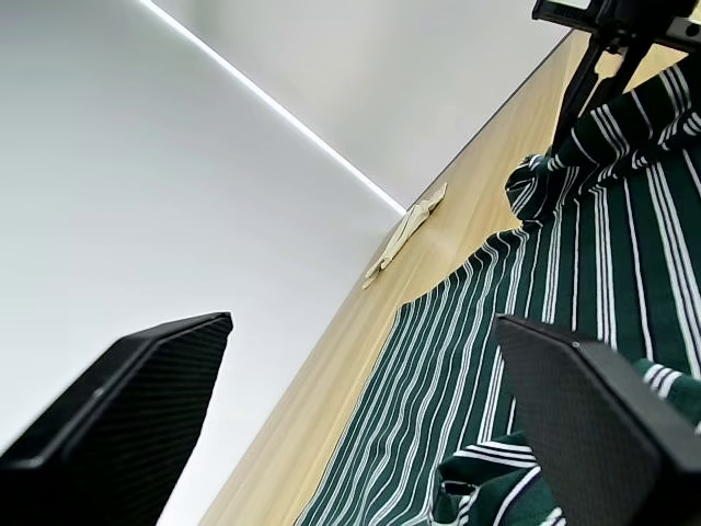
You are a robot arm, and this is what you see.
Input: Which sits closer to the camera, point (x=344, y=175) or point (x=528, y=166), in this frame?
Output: point (x=528, y=166)
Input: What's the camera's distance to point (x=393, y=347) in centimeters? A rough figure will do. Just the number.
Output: 43
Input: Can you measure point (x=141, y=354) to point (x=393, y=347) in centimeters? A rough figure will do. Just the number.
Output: 39
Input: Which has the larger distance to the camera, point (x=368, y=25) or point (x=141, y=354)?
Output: point (x=368, y=25)
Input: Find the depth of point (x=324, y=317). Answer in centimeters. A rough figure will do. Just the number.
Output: 86
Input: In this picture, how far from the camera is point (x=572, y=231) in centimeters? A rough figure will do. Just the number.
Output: 25
